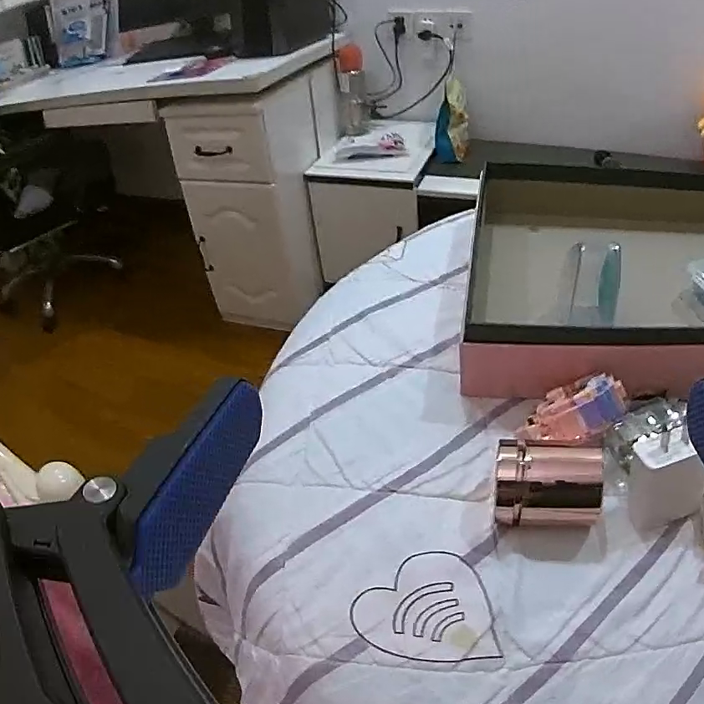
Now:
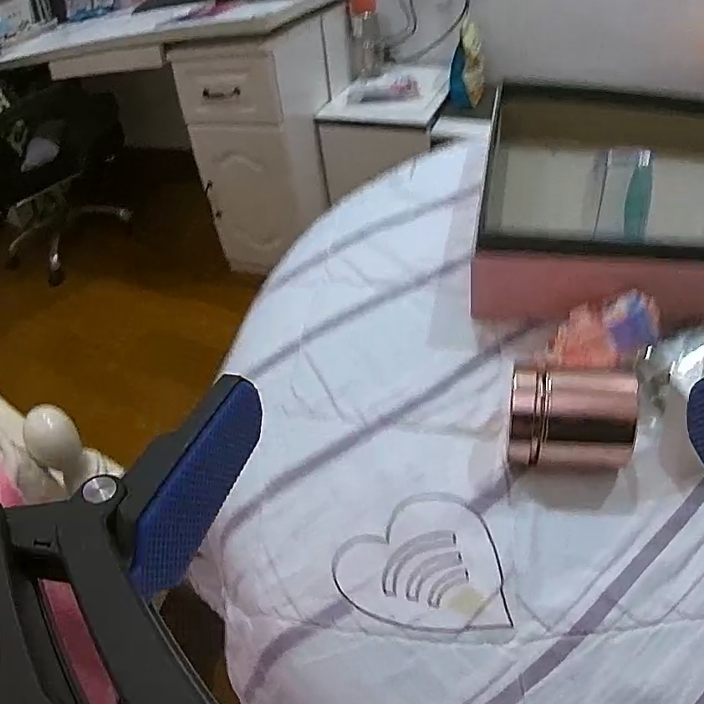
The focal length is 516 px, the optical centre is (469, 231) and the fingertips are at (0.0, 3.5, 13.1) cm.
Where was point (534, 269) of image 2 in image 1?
[515, 353]
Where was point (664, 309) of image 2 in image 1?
[630, 386]
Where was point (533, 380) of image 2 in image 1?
[514, 453]
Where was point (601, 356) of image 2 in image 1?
[573, 431]
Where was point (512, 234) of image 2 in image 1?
[495, 321]
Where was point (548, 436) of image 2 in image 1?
[528, 500]
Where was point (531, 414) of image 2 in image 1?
[513, 480]
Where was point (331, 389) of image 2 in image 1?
[339, 461]
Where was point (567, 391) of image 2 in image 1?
[544, 461]
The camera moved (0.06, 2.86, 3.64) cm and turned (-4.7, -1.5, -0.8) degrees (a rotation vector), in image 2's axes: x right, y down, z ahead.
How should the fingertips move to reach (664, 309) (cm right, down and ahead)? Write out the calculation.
Same point in image 1: (630, 386)
Lens distortion: too large to triangulate
Depth ≈ 27.4 cm
Right of the camera ≈ 10.9 cm
Down from the camera ≈ 4.4 cm
Offset = (right, down, depth) − fingertips = (10.9, 4.4, 27.4) − (0.0, 3.5, 13.1) = (10.9, 0.9, 14.3) cm
Would closing now pinch that exact spot? no
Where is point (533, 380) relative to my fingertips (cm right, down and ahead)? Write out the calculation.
Same point in image 1: (514, 453)
Lens distortion: too large to triangulate
Depth ≈ 20.2 cm
Right of the camera ≈ 2.6 cm
Down from the camera ≈ 6.1 cm
Offset = (right, down, depth) − fingertips = (2.6, 6.1, 20.2) − (0.0, 3.5, 13.1) = (2.6, 2.6, 7.1) cm
Would closing now pinch that exact spot? no
